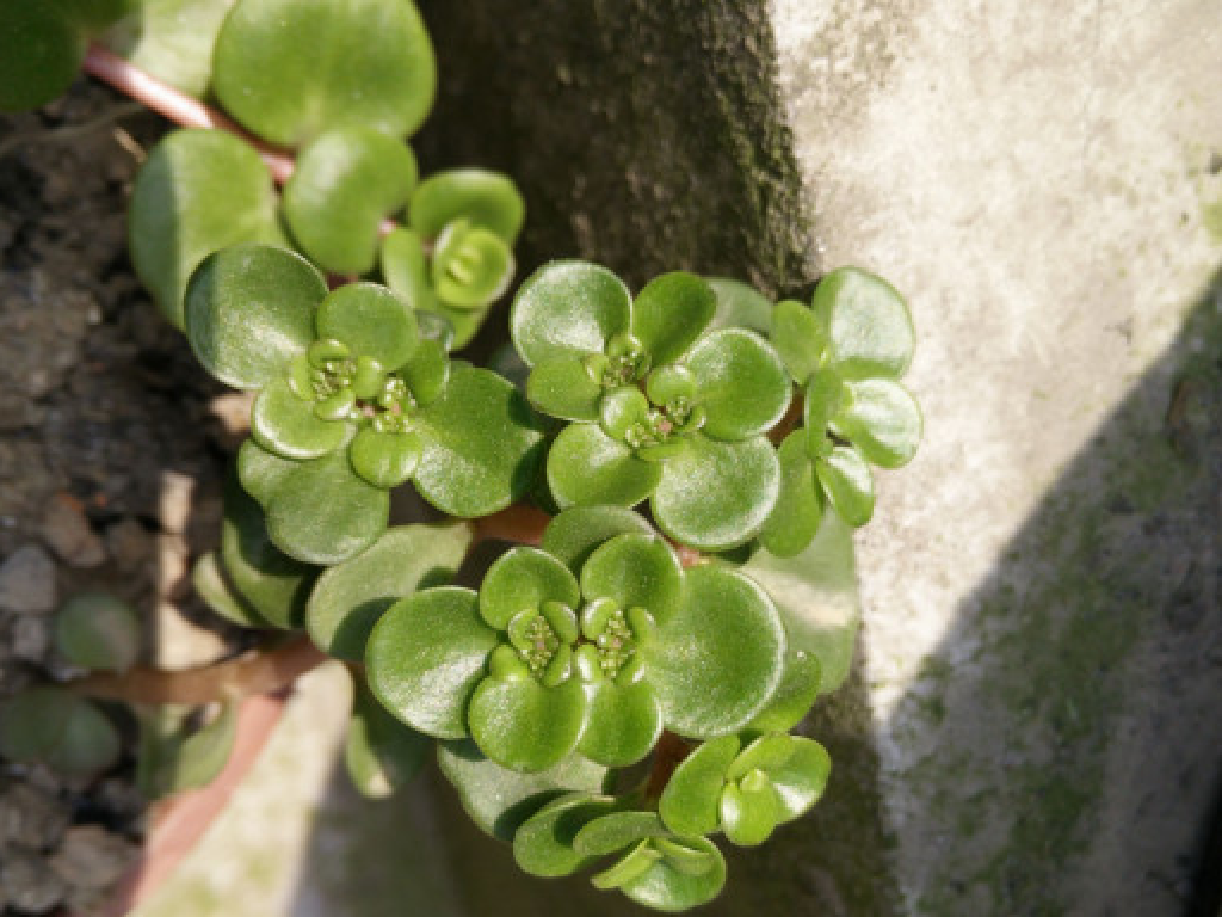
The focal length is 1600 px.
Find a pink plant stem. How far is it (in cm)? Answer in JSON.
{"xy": [177, 103], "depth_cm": 17.8}
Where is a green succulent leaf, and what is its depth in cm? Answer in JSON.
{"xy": [196, 211], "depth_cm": 17.1}
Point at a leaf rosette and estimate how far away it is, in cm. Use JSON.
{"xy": [581, 648], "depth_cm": 14.3}
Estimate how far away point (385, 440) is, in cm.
15.0
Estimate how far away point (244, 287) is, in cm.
14.8
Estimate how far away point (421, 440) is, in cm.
15.1
